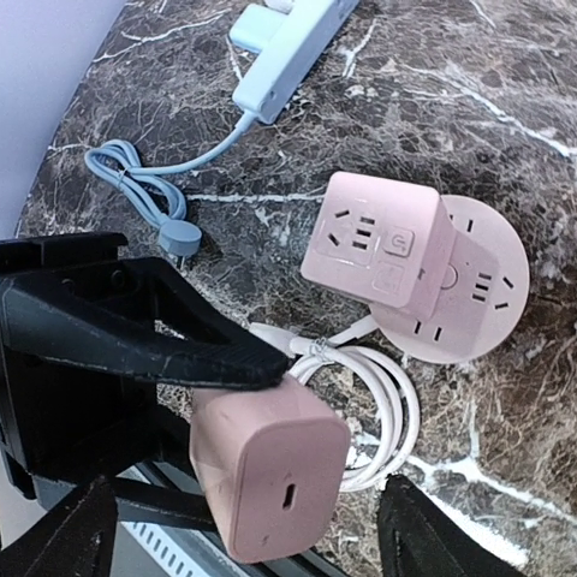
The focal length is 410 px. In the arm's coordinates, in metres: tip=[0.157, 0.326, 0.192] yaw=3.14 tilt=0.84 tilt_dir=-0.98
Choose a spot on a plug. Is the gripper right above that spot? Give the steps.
Plug: pixel (267, 450)
Where the gripper would land: (248, 499)
Gap right in the image ≈ 0.012 m
Gap up in the image ≈ 0.015 m
Image right, in the arm's axes = (cos(yaw), sin(yaw)) = (cos(3.14), sin(3.14)) = (-1.000, 0.002)
Image up, in the arm's axes = (-sin(yaw), cos(yaw)) = (-0.002, -1.000)
Move = gap right × image right + gap up × image up = 0.012 × (-1.000, 0.002) + 0.015 × (-0.002, -1.000) = (-0.012, -0.015) m
New position = tip + move = (0.157, 0.326) + (-0.012, -0.015) = (0.145, 0.311) m
Distance to move = √((-0.012)² + (-0.015)²) = 0.019 m
Lined up (within 0.02 m)? 0.019 < 0.02, so yes
